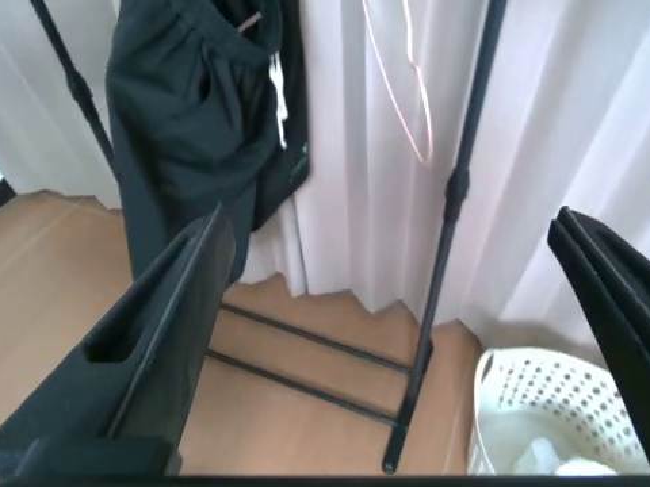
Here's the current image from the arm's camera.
- Camera distance of the spot at pixel (295,153)?
A: 0.41 metres
B: 0.58 metres
C: 0.28 metres
D: 0.84 metres
- D
- Please report the distance between the lens and the spot at pixel (275,302).
A: 5.02 metres
B: 1.50 metres
C: 2.74 metres
- B
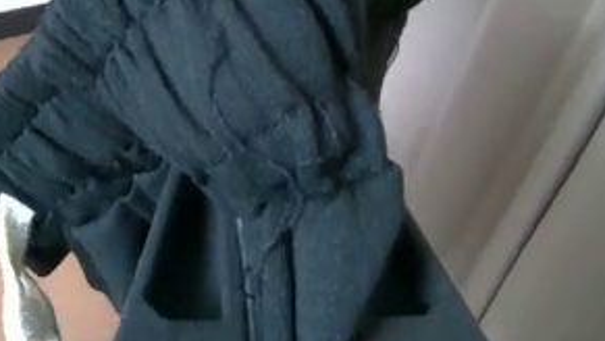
- Camera distance of the spot at pixel (402,150)?
A: 0.60 metres
B: 0.27 metres
C: 1.31 metres
D: 0.13 metres
- C
- Please report the distance between the lens and the spot at pixel (431,156).
A: 4.63 metres
B: 1.22 metres
C: 1.90 metres
D: 2.96 metres
- B
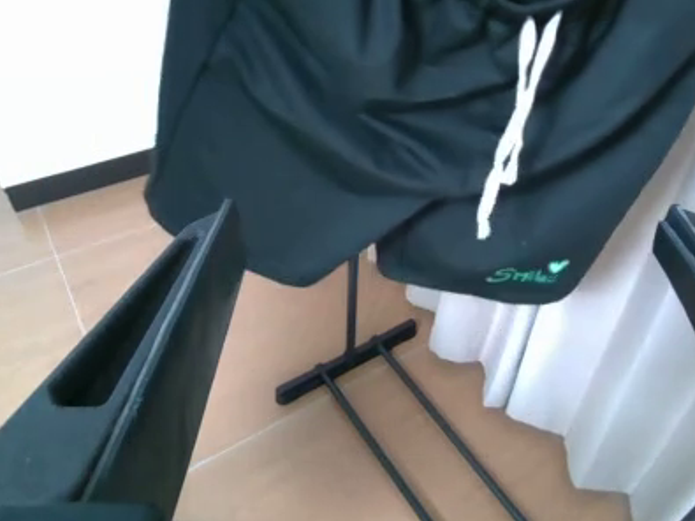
- Camera distance of the spot at pixel (329,347)?
A: 2.31 metres
B: 3.54 metres
C: 5.44 metres
D: 1.51 metres
- D
- Please report the distance between the lens and the spot at pixel (694,365).
A: 1.63 metres
B: 0.86 metres
- B
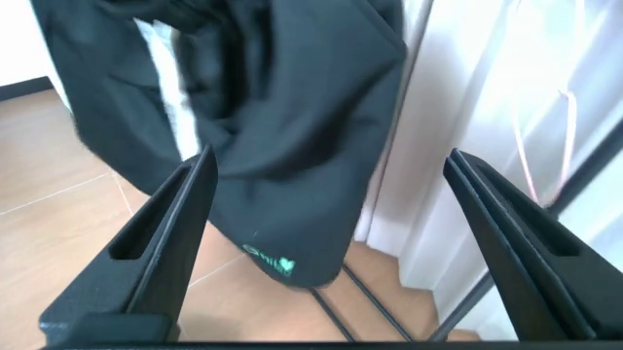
- Camera distance of the spot at pixel (66,199)?
A: 1.40 metres
B: 0.81 metres
- A
- Please report the distance between the lens and the spot at pixel (541,171).
A: 0.92 metres
B: 1.30 metres
C: 0.65 metres
- C
